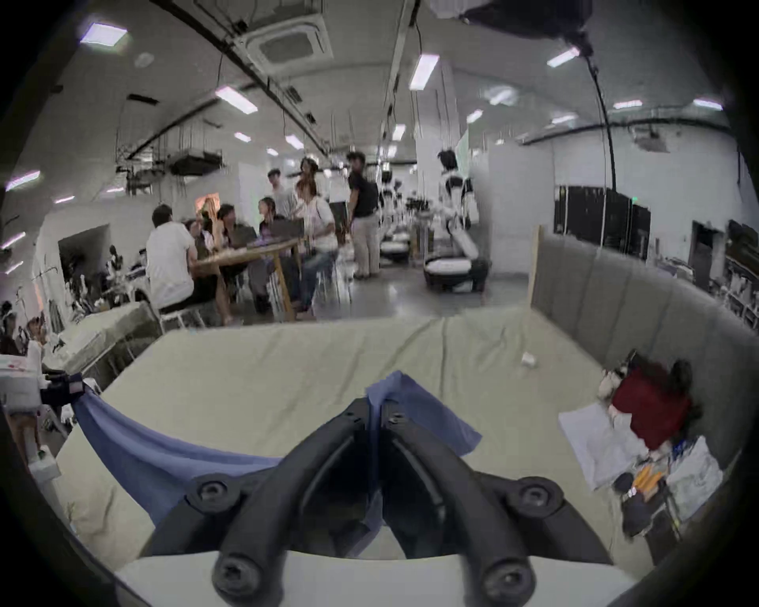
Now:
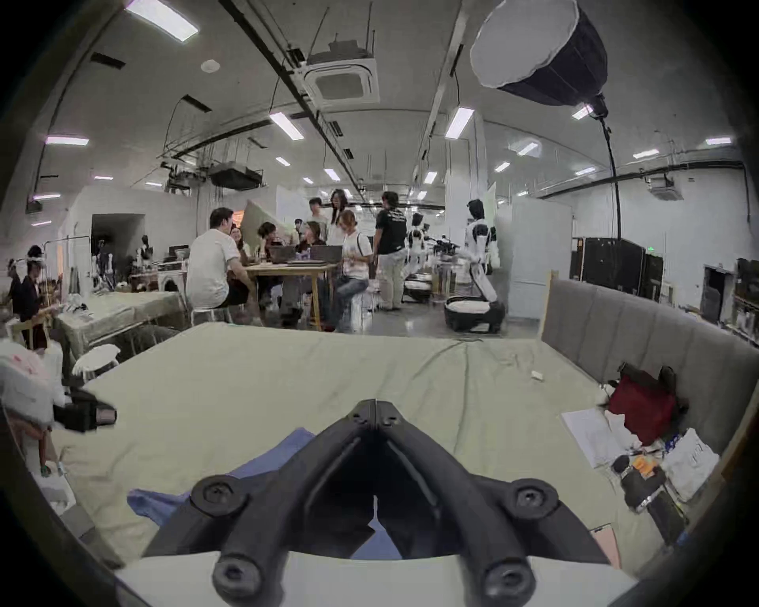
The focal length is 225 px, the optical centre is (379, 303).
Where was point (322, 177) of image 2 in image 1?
[285, 146]
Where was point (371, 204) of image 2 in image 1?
[341, 167]
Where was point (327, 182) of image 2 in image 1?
[291, 151]
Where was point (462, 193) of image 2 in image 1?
[433, 146]
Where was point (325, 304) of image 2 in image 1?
[296, 281]
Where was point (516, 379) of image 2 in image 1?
[504, 365]
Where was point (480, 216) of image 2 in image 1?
[453, 167]
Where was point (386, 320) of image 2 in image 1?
[364, 288]
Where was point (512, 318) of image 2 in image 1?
[496, 274]
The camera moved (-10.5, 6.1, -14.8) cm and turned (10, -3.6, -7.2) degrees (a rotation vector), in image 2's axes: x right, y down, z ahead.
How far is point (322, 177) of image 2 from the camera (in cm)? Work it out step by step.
Same point in image 1: (285, 146)
Lens distortion: too large to triangulate
Depth by eye ≈ 690.4 cm
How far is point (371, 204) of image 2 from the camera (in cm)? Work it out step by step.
Same point in image 1: (341, 167)
Lens distortion: too large to triangulate
Depth by eye ≈ 812.4 cm
